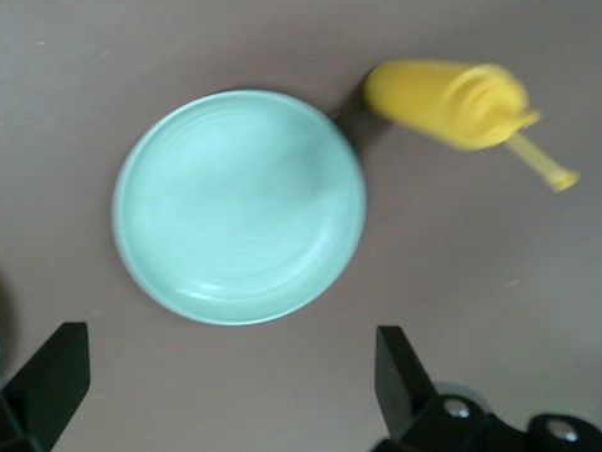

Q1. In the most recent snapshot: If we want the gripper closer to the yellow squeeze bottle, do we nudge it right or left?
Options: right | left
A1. right

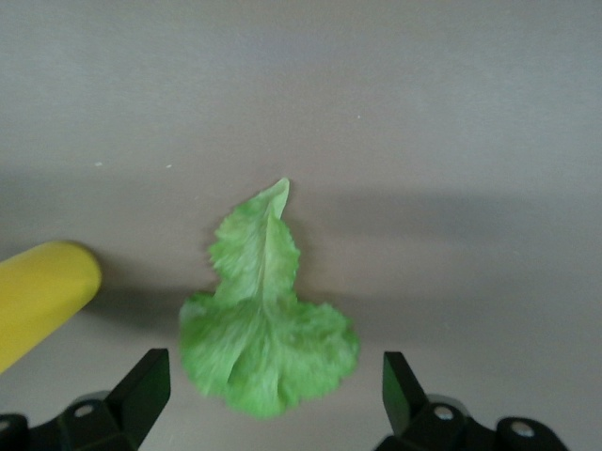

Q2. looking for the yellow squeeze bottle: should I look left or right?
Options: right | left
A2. left

